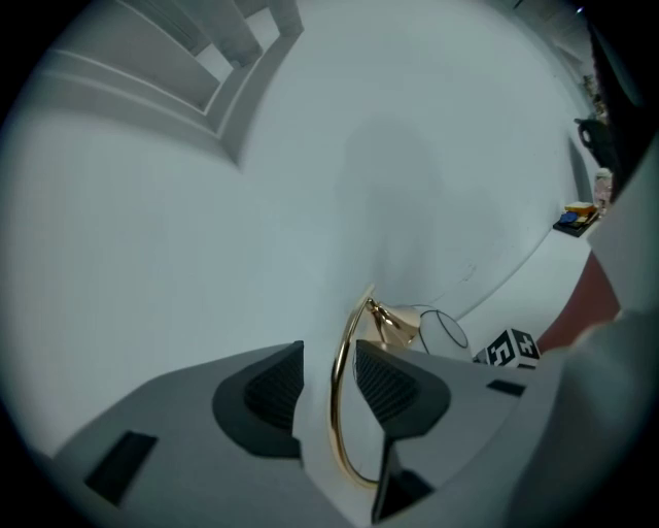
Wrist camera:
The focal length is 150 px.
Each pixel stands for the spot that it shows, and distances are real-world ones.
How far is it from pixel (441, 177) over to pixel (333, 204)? From pixel (441, 177) to pixel (333, 204) it is 308 mm.
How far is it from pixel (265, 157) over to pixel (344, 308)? From pixel (265, 157) to pixel (344, 308) it is 487 mm.
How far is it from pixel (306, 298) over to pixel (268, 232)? From pixel (306, 298) to pixel (268, 232) it is 172 mm.
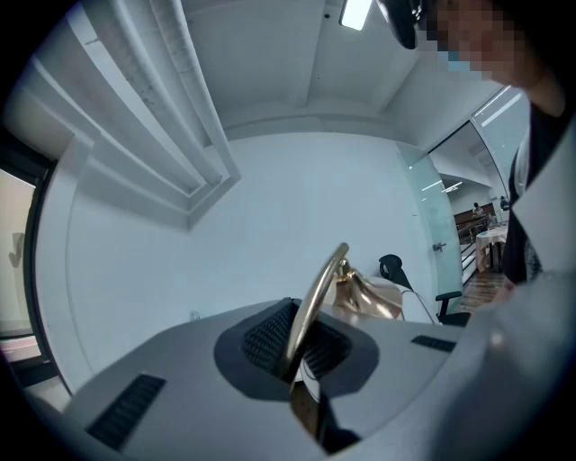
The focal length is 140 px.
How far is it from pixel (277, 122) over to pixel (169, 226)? From pixel (277, 122) to pixel (169, 226) it is 1711 mm.
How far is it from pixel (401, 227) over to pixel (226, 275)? From pixel (401, 227) to pixel (226, 275) it is 1718 mm.
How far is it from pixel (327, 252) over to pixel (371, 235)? From pixel (327, 252) to pixel (371, 235) it is 462 mm.
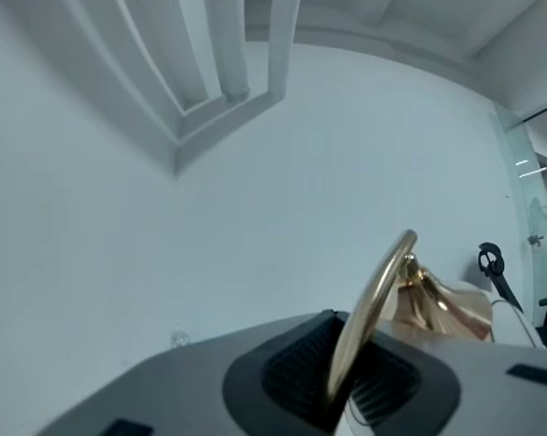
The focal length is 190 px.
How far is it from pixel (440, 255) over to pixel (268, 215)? From pixel (440, 255) to pixel (268, 215) it is 943 mm.
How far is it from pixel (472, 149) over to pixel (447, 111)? From pixel (472, 149) to pixel (447, 111) it is 349 mm.
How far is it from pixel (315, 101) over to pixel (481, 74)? From pixel (315, 101) to pixel (481, 74) it is 2489 mm.
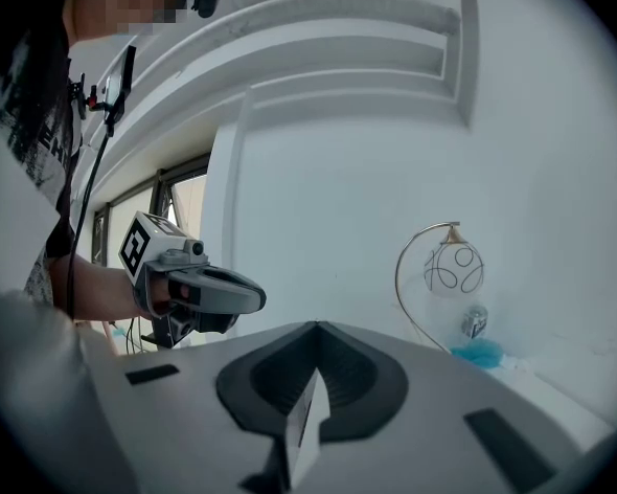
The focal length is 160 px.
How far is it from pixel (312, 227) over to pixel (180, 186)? From pixel (312, 227) to pixel (180, 186) it is 1344 mm.
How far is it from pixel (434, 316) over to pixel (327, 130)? From pixel (434, 316) to pixel (327, 130) it is 698 mm.
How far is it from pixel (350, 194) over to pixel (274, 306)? From pixel (350, 194) to pixel (274, 306) it is 417 mm.
